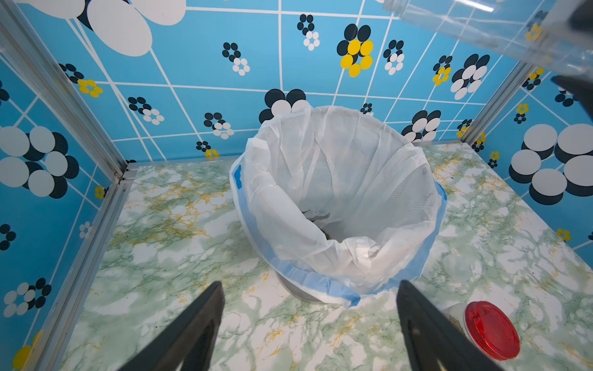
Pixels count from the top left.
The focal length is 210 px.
Horizontally, the white plastic bag near (332, 169) is offset from the gripper to the right.
The left/right gap between the gripper fingers and the red lid near (493, 331) measures 26.0 centimeters to the right.
Moving straight along its axis, the tool tip reaches the level of the red lid near (493, 331) after 10.2 centimeters.
On the wrist cam picture, the red lid near (493, 331) is away from where the fingers aim, vertically, by 22.7 centimeters down.
The remaining forward travel before the fingers are even with the white plastic bag near (332, 169) is 31.6 centimeters.
